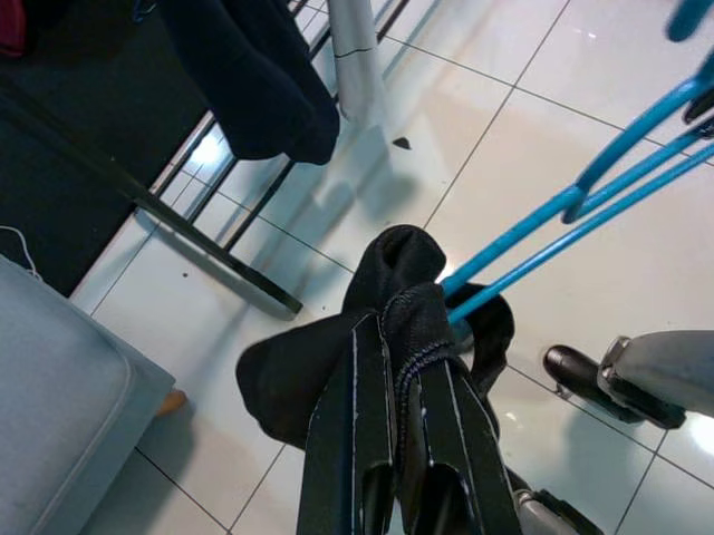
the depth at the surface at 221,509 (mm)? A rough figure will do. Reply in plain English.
The picture puts the surface at 221,509 at a depth of 853 mm.
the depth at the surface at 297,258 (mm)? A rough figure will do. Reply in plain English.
The picture puts the surface at 297,258 at a depth of 965 mm.
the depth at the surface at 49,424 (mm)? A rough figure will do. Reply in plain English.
The picture puts the surface at 49,424 at a depth of 607 mm.
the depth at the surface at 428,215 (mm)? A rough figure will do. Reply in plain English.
The picture puts the surface at 428,215 at a depth of 939 mm.
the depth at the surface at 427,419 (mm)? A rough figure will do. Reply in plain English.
The picture puts the surface at 427,419 at a depth of 73 mm.
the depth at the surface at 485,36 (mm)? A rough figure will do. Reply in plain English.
The picture puts the surface at 485,36 at a depth of 1052 mm.
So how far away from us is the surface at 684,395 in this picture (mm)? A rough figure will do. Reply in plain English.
Measured from the camera, the surface at 684,395 is 410 mm away.
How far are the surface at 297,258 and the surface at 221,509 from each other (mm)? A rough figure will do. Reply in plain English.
distance from the surface at 297,258 to the surface at 221,509 is roughly 510 mm
